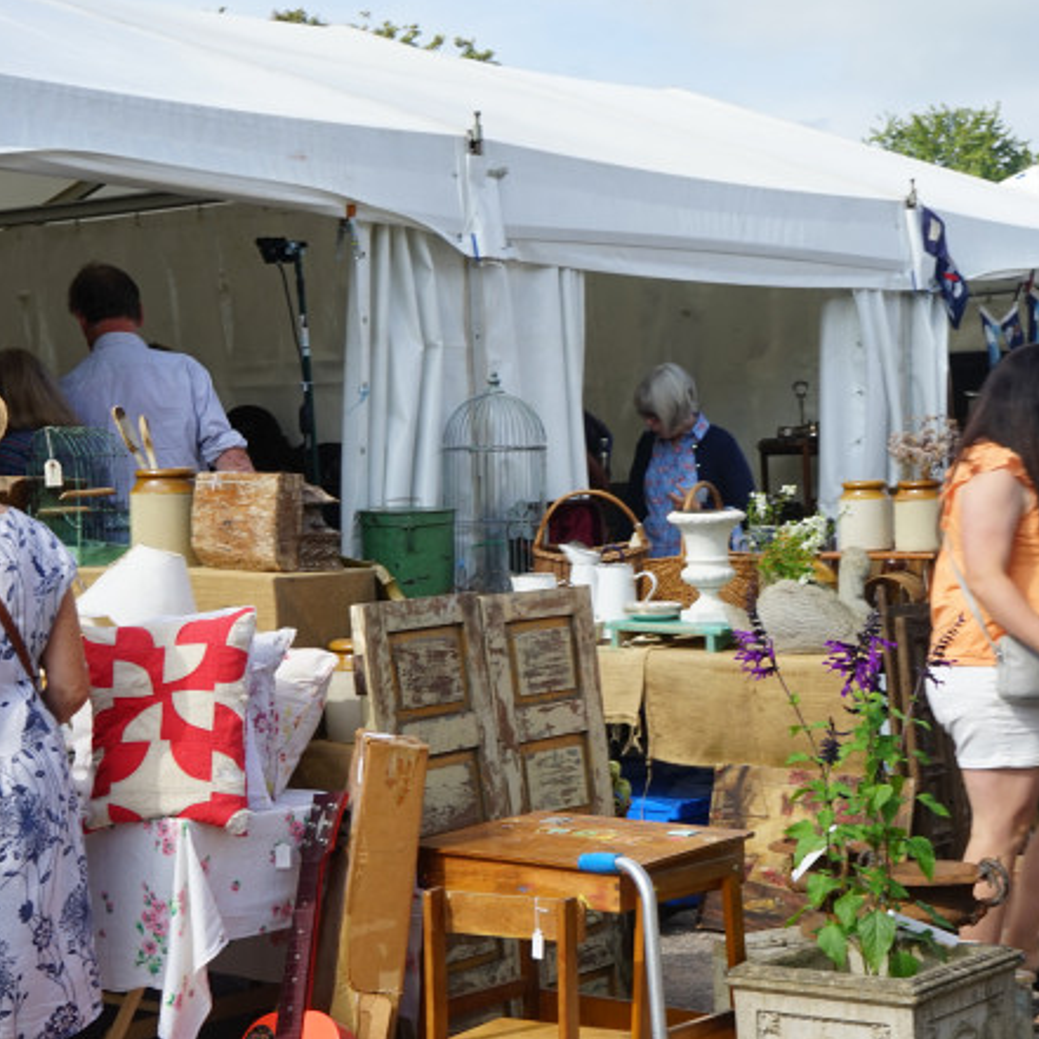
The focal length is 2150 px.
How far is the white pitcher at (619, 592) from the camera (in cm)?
767.6
